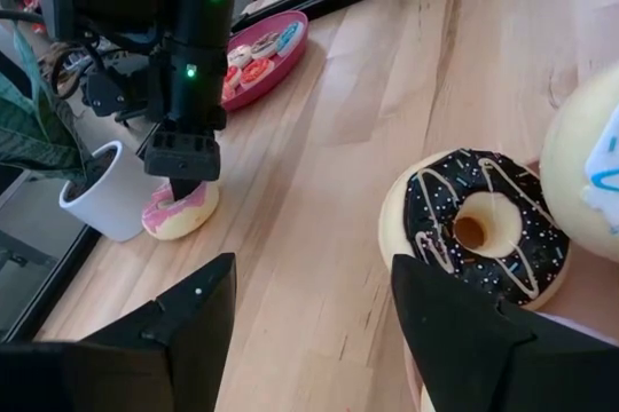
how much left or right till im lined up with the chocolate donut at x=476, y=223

8.0 centimeters right

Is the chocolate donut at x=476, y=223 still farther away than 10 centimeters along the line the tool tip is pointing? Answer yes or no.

no

